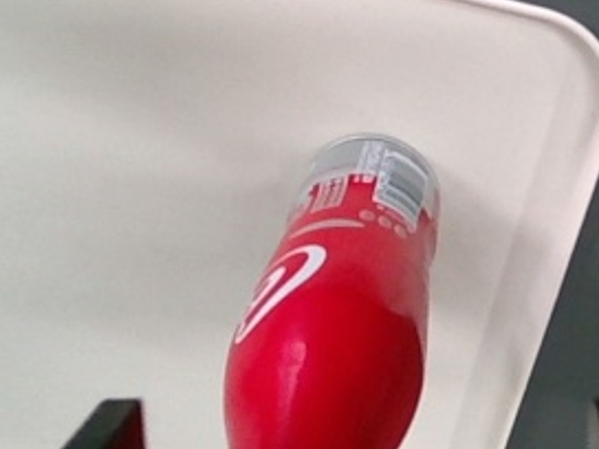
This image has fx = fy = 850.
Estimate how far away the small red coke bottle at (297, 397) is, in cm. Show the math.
Actual size: about 4.1 cm
Opposite edges: (225, 386), (412, 417)
Apparent size = sqrt((412 - 225)^2 + (417 - 386)^2) = 190 px
Distance from the camera = focal length * actual size / apparent size = 850 * 4.1 / 190 = 18.3 cm
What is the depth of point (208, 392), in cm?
34.9
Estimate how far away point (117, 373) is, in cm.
34.7
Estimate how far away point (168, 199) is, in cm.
31.9
